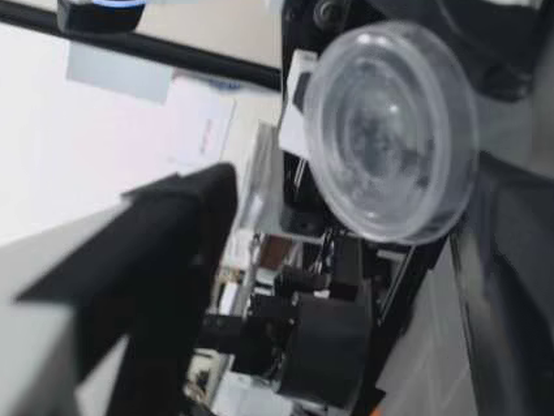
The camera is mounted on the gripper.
Camera distance of the point at [304, 387]? Answer in cm.
80
Estimate depth: the point at [31, 138]. Answer in cm.
431
Measure the point at [157, 17] to the point at [304, 387], straight line. Answer in cm.
40
What is the distance between the camera and the point at [80, 175]? Answer in cm.
444
Depth-wise, which is further back, the point at [373, 387] or the point at [171, 140]?
point at [171, 140]
Guess how far the point at [157, 17] is from the lens. Answer in cm.
85
What's the camera depth reading for the point at [73, 202]? Answer in cm.
451
